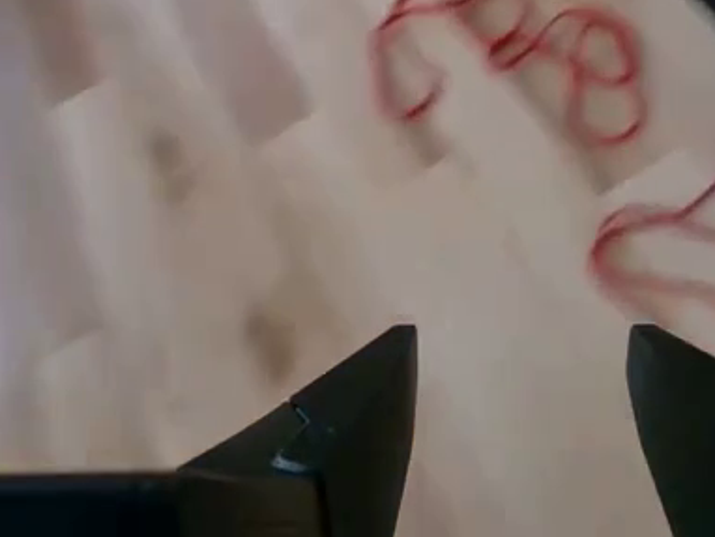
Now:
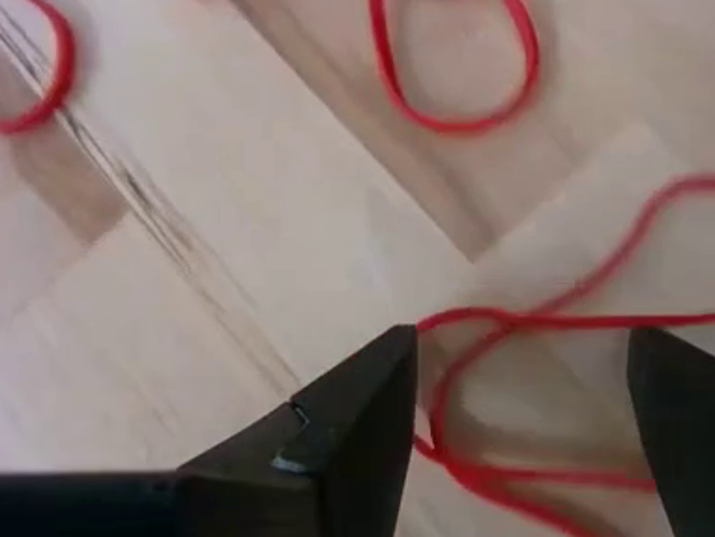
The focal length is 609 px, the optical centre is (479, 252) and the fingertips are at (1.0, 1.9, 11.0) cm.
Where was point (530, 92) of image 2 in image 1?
[636, 129]
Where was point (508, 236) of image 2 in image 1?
[615, 190]
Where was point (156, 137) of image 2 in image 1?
[465, 128]
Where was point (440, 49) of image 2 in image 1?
[598, 107]
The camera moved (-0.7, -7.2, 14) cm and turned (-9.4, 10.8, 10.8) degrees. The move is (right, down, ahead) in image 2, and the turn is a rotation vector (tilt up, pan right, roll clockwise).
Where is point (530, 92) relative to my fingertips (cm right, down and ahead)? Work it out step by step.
Match in image 1: (636, 129)
Lens distortion: small
Without the rotation = (636, 129) rotated by (9.4, -10.8, -10.8) degrees = (487, 8)
Disparity in y = 8 - 92 = -84 px
Pixels from centre = 8 - 252 = -244 px
Depth = (focal length × move down - pixels from centre × move ahead) / disparity = (609 × (-7.2) - (-244) × 14) / (-84) = (-4384.8 - (-3416)) / (-84) = -968.8 / (-84) = 11.5 cm
Right of the camera = (x - centre x) × depth / focal length = (530 - 479) × 11.5 / 609 = 1.0 cm
Down from the camera = (y - centre y) × depth / focal length = (92 - 252) × 11.5 / 609 = -3.0 cm
Offset = (right, down, depth) - fingertips = (1.0, -3.0, 11.5) - (1.0, 1.9, 11.0) = (0.0, -4.9, 0.5) cm
If I closed now, would that point be between the fingertips? no
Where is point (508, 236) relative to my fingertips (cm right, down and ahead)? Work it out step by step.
Match in image 1: (615, 190)
Lens distortion: small
Without the rotation = (615, 190) rotated by (9.4, -10.8, -10.8) degrees = (477, 75)
Disparity in y = 75 - 236 = -161 px
Pixels from centre = 75 - 252 = -177 px
Depth = (focal length × move down - pixels from centre × move ahead) / disparity = (609 × (-7.2) - (-177) × 14) / (-161) = (-4384.8 - (-2478)) / (-161) = -1906.8 / (-161) = 11.8 cm
Right of the camera = (x - centre x) × depth / focal length = (508 - 479) × 11.8 / 609 = 0.6 cm
Down from the camera = (y - centre y) × depth / focal length = (236 - 252) × 11.8 / 609 = -0.3 cm
Offset = (right, down, depth) - fingertips = (0.6, -0.3, 11.8) - (1.0, 1.9, 11.0) = (-0.4, -2.2, 0.8) cm
If I closed now, would that point be between the fingertips? no
